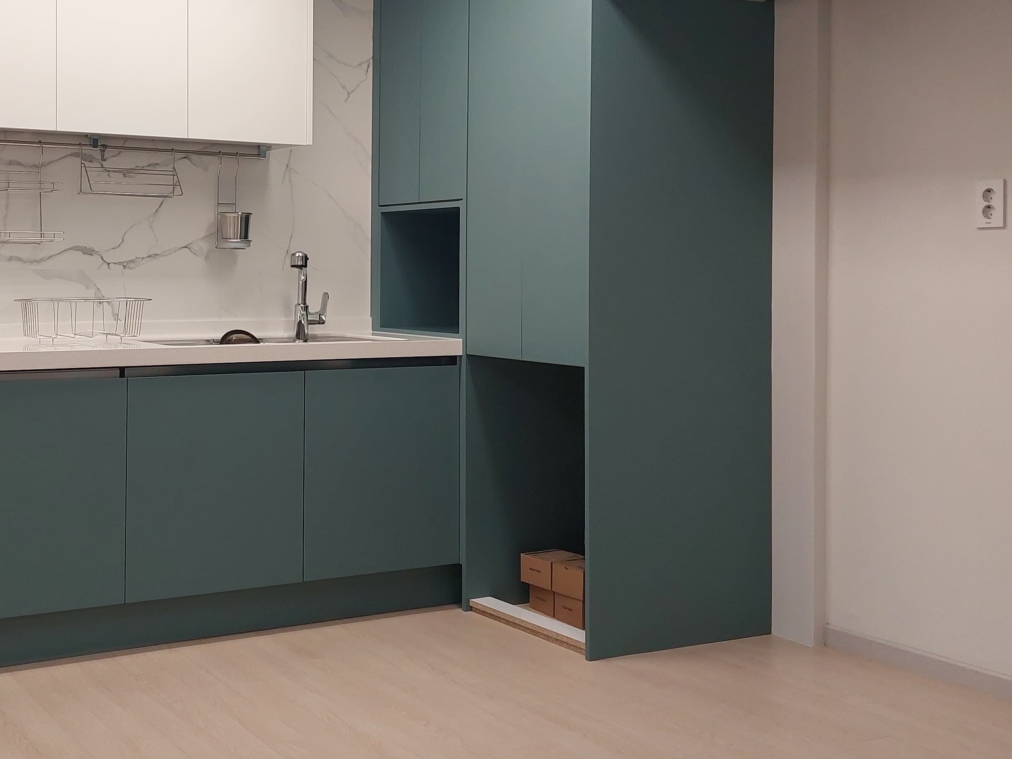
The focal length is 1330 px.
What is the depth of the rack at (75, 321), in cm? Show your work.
Endpoints: (21, 320), (143, 316)
Physical size ≈ 36.6 cm
Size in pixels = √((143 - 21)² + (320 - 316)²) = 122 px
Depth = focal length · physical size / size in pixels = 1330 · 36.6 / 122 = 399.0 cm
